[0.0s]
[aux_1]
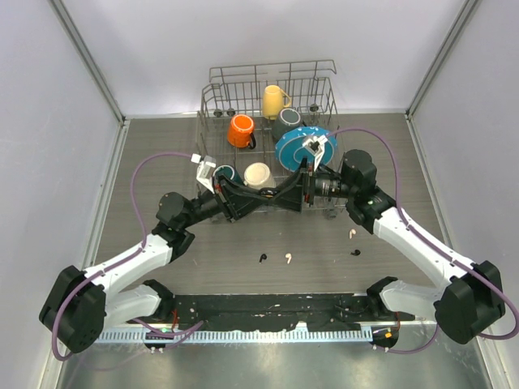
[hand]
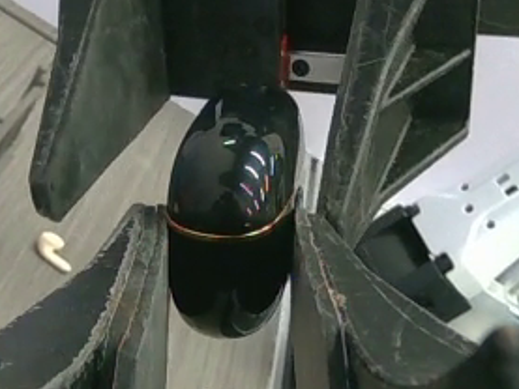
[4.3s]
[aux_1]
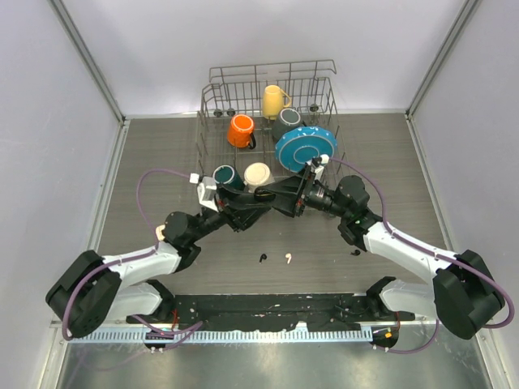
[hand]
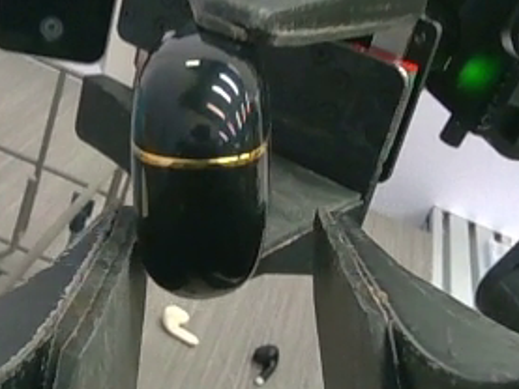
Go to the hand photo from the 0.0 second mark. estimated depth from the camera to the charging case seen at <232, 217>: 12.8 cm.
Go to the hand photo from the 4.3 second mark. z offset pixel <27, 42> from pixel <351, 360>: 15.6 cm.
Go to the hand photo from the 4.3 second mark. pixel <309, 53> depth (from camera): 20.3 cm.
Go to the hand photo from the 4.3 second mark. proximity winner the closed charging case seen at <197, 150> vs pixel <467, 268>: The closed charging case seen at <197, 150>.
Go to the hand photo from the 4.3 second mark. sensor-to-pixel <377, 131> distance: 19.9 cm.
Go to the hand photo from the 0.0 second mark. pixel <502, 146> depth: 82.0 cm.
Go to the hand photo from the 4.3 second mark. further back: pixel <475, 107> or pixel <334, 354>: Pixel <475, 107>.
